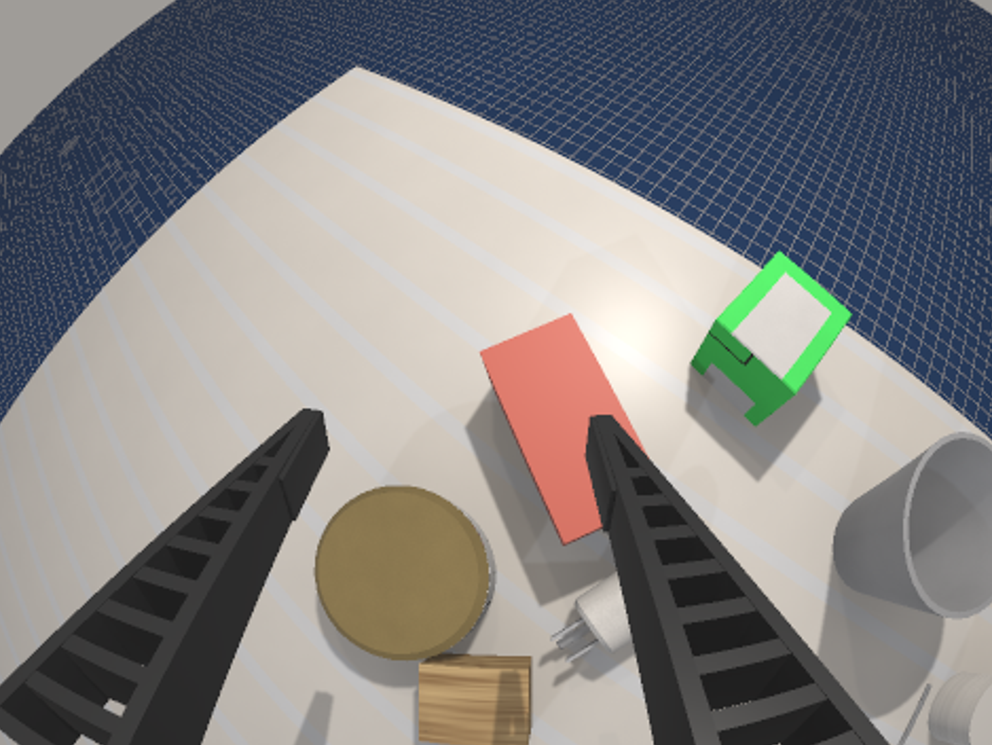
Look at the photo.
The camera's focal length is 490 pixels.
Operator: What's the straight-line gap from fingertip to the can at (x=405, y=572)?
Robot: 4.9 inches.
Operator: Horizontal alignment with the block at (x=555, y=415) requires moving which way, left or right?
Robot: Right.
Operator: Tell me if the plug is further right than the fingers.
Robot: Yes.
Operator: How far are the tips of the gripper jaws from the box at (x=770, y=339)?
Robot: 6.7 inches.
Operator: How far do I need to slide sideways to line up with the cup?
Robot: Right 9.7 inches.
Operator: How far should the hand move laterally to line up with point (x=106, y=379)?
Robot: Left 12.0 inches.
Operator: Per the end effector's camera, does it need to go up or down to point at the plug?
Robot: Down.
